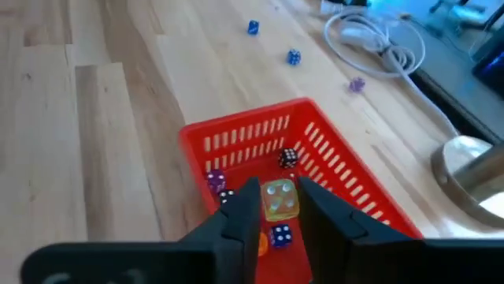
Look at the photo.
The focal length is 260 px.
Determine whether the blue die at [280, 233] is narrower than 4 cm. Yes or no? Yes
